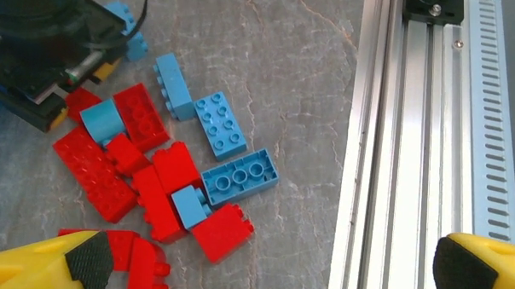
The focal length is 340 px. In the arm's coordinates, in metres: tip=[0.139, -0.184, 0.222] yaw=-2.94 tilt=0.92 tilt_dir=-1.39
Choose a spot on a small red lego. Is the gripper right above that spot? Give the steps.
Small red lego: at (148, 269)
Spot straight below the gripper: (268, 276)
Error right in the image: about -0.094 m
Error up in the image: about 0.004 m
Image right, in the arm's axes = (cos(yaw), sin(yaw)) = (cos(-2.94), sin(-2.94)) = (-0.980, -0.200)
Image up, in the arm's axes = (-sin(yaw), cos(yaw)) = (0.200, -0.980)
Move = error right * image right + error up * image up = -0.094 * (-0.980, -0.200) + 0.004 * (0.200, -0.980) = (0.093, 0.015) m
New position = tip + move = (0.139, -0.184) + (0.093, 0.015) = (0.232, -0.169) m
Length of the move = sqrt(0.093^2 + 0.015^2) = 0.094 m
Lined up (within 0.02 m)? 0.094 >= 0.02, so no
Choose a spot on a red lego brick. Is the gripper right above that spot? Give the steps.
Red lego brick: at (139, 114)
Spot straight below the gripper: (268, 276)
Error right in the image: about -0.127 m
Error up in the image: about 0.144 m
Image right, in the arm's axes = (cos(yaw), sin(yaw)) = (cos(-2.94), sin(-2.94)) = (-0.980, -0.200)
Image up, in the arm's axes = (-sin(yaw), cos(yaw)) = (0.200, -0.980)
Move = error right * image right + error up * image up = -0.127 * (-0.980, -0.200) + 0.144 * (0.200, -0.980) = (0.153, -0.116) m
New position = tip + move = (0.139, -0.184) + (0.153, -0.116) = (0.292, -0.300) m
Length of the move = sqrt(0.153^2 + (-0.116)^2) = 0.192 m
Lined up (within 0.02 m)? 0.192 >= 0.02, so no
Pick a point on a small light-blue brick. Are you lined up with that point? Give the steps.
Small light-blue brick: at (243, 177)
Spot straight below the gripper: (268, 276)
Error right in the image: about -0.023 m
Error up in the image: about 0.083 m
Image right, in the arm's axes = (cos(yaw), sin(yaw)) = (cos(-2.94), sin(-2.94)) = (-0.980, -0.200)
Image up, in the arm's axes = (-sin(yaw), cos(yaw)) = (0.200, -0.980)
Move = error right * image right + error up * image up = -0.023 * (-0.980, -0.200) + 0.083 * (0.200, -0.980) = (0.039, -0.077) m
New position = tip + move = (0.139, -0.184) + (0.039, -0.077) = (0.178, -0.261) m
Length of the move = sqrt(0.039^2 + (-0.077)^2) = 0.086 m
Lined up (within 0.02 m)? 0.086 >= 0.02, so no
